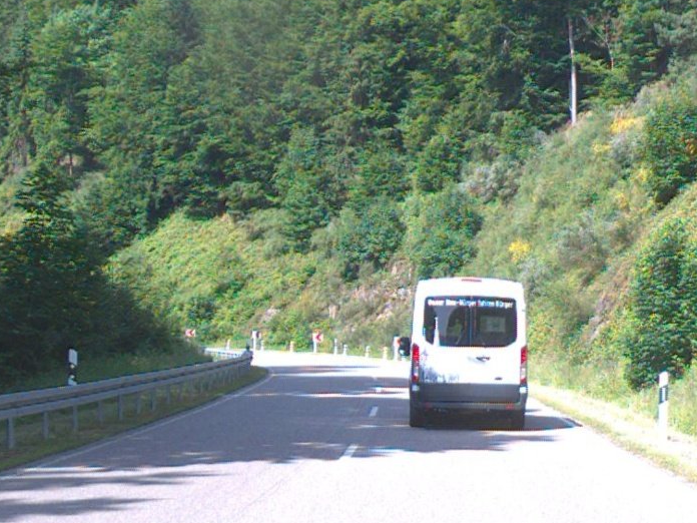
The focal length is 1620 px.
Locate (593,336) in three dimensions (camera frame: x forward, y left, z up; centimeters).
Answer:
(5678, -867, -252)

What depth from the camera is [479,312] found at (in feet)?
87.0

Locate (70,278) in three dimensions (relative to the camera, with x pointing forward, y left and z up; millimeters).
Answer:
(50730, 8420, -520)

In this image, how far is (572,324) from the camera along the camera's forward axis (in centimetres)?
6129

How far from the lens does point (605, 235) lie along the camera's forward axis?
65374 mm

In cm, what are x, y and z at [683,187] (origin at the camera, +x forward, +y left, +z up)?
(6661, -1392, 295)

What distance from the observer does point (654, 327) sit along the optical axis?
38.3 m

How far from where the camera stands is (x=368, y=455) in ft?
70.0

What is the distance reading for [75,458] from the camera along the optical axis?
2117cm

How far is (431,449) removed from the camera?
2232 centimetres

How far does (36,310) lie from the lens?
51492mm

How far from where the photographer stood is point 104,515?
14.4 m
